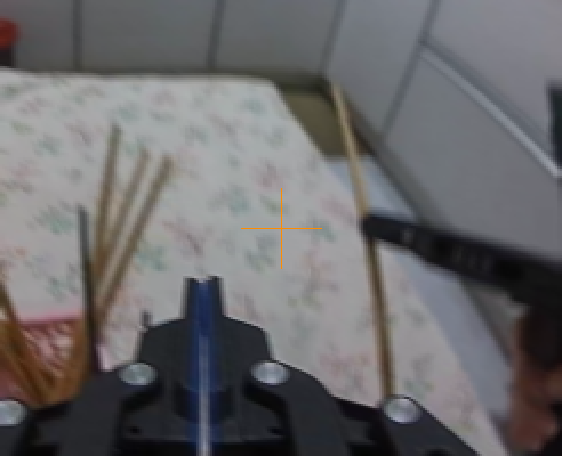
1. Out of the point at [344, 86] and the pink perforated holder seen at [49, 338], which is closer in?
the pink perforated holder seen at [49, 338]
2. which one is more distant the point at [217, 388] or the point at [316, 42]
the point at [316, 42]
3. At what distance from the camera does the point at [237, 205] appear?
48.9cm
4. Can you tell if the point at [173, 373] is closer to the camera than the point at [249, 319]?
yes
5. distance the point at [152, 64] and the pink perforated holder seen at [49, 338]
105.7cm
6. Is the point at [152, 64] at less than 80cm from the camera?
no
